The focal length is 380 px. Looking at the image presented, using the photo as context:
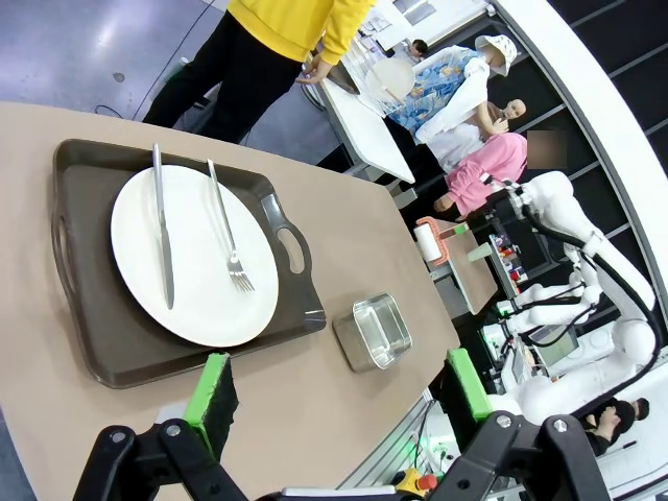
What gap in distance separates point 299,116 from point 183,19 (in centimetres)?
129.0

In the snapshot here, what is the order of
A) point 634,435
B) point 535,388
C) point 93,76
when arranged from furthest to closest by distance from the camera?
point 634,435 → point 93,76 → point 535,388

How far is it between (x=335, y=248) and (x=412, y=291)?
341 mm

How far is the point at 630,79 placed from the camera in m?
2.705

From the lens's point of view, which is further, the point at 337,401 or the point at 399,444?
the point at 399,444

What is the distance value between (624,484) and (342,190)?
11.687 ft

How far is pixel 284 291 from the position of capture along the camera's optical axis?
1.917 ft

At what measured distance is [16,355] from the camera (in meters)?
0.241

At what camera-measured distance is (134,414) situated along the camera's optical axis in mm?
314

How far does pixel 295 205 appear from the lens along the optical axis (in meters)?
0.740

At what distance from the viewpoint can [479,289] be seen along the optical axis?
2292 millimetres

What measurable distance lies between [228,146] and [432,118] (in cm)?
183.7

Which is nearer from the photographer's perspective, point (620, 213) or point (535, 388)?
point (535, 388)

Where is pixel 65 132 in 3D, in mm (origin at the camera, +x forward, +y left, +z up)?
(373, 334, 155)

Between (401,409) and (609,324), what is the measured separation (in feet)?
13.568

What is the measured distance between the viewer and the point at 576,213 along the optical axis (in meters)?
0.782

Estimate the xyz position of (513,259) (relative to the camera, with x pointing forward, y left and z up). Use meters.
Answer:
(4.163, -2.137, -0.036)

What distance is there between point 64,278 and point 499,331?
211.6 cm

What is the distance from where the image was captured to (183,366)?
379 millimetres

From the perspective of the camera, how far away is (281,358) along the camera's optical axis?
1.692 feet

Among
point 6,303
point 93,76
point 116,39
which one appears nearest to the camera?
point 6,303

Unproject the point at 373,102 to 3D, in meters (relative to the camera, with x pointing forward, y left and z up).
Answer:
(1.871, -0.210, 0.804)

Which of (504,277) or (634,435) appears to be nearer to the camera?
(634,435)
